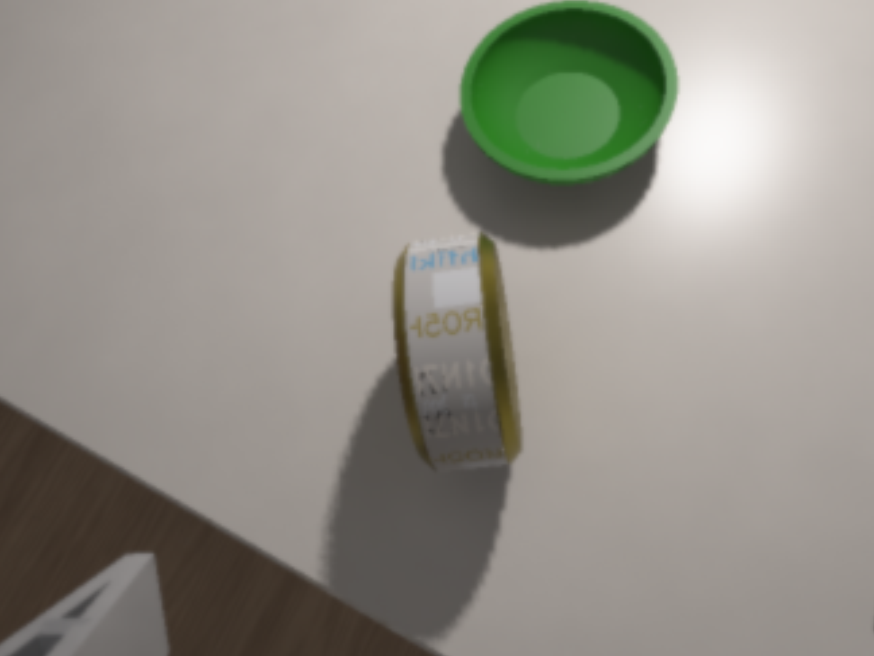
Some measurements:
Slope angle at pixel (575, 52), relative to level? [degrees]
~36 deg
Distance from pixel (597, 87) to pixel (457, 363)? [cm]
~18.2 centimetres
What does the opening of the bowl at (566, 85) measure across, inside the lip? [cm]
~8.5 centimetres
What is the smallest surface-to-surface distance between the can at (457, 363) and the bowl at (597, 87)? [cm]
~4.4 centimetres
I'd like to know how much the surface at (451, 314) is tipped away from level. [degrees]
~2 deg
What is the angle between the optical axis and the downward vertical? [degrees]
~22 deg
